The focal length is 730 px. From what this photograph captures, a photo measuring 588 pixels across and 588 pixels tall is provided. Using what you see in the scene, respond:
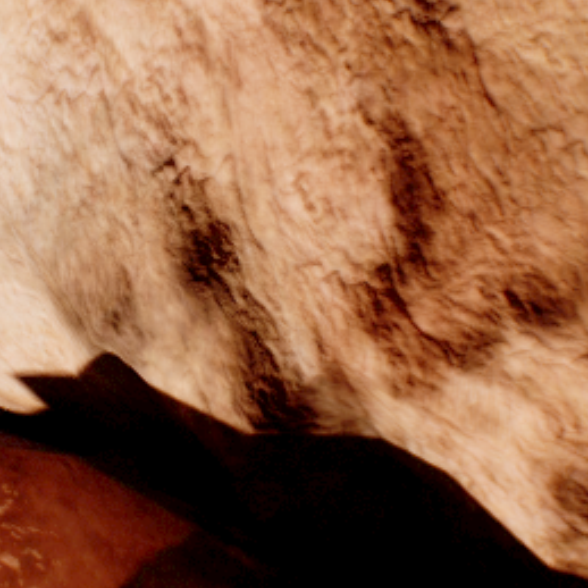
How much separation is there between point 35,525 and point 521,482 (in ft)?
7.47

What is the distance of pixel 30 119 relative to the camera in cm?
394

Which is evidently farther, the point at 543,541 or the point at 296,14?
the point at 543,541

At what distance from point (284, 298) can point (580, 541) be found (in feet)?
5.79

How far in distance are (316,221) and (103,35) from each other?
149 cm

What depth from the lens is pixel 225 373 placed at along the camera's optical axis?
3.75 metres

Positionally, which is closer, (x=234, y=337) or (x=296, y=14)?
(x=296, y=14)

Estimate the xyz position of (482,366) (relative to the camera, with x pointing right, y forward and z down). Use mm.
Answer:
(781, 3431, 298)

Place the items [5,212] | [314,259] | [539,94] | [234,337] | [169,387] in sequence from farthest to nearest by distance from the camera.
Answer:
1. [5,212]
2. [169,387]
3. [234,337]
4. [314,259]
5. [539,94]

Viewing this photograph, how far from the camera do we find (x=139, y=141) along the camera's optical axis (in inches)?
143

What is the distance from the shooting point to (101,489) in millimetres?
3675

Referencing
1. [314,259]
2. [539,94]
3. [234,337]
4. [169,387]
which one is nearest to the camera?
[539,94]

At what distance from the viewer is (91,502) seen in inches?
142

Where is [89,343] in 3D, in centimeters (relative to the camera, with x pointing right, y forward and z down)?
(-124, 426, 30)

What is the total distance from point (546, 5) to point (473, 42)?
0.29 metres

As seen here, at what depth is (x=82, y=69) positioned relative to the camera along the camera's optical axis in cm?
369

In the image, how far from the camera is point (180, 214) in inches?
142

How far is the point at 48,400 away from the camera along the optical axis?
5306 millimetres

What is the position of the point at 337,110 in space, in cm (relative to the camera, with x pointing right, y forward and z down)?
(17, 331, -84)

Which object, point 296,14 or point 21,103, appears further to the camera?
point 21,103

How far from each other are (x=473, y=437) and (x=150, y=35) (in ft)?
8.00

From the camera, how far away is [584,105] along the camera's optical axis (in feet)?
10.4

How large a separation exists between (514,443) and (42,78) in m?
3.01
